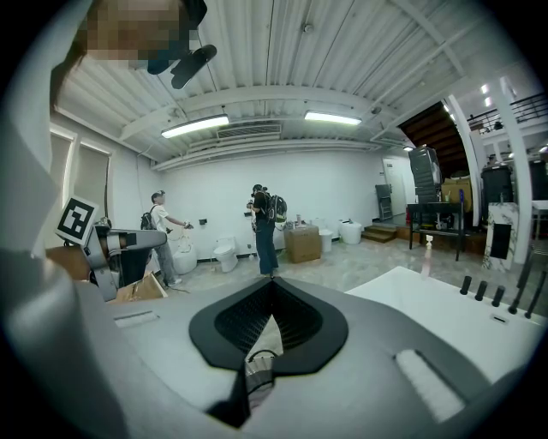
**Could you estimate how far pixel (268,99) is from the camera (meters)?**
1.56 m

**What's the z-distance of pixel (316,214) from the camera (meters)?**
3.14 m

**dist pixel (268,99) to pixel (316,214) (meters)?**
2.60 m

